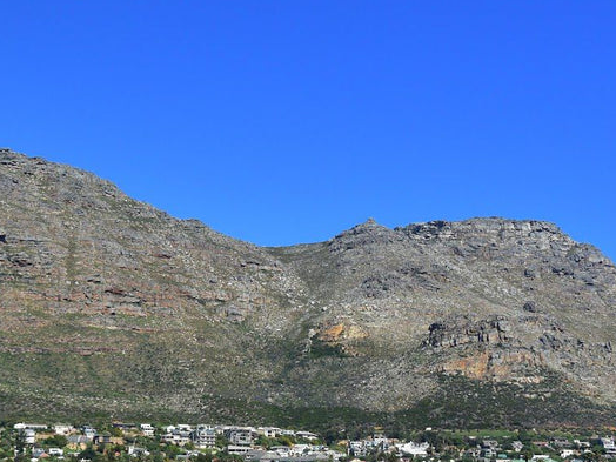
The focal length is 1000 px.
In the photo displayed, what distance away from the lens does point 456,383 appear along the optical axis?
76544 millimetres

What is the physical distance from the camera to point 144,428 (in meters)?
61.1

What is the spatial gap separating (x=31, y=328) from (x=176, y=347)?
11.1 m

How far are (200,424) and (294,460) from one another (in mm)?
6445

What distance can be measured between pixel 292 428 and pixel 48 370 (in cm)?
1705

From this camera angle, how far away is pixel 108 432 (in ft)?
192

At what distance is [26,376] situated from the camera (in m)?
64.9

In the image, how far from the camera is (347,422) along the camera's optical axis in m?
70.4

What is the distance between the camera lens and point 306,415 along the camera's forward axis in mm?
71099

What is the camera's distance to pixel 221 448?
60999mm

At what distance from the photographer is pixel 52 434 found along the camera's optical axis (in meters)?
55.9

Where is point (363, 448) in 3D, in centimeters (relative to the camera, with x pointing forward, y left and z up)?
(6705, -364, -1461)

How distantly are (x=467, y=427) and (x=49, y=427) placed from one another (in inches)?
1161

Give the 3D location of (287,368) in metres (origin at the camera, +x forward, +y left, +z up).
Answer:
(79.07, 1.72, -10.96)

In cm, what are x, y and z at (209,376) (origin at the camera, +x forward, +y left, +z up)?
(7390, 736, -1090)

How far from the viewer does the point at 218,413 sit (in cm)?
6835

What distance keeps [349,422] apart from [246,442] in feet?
31.7
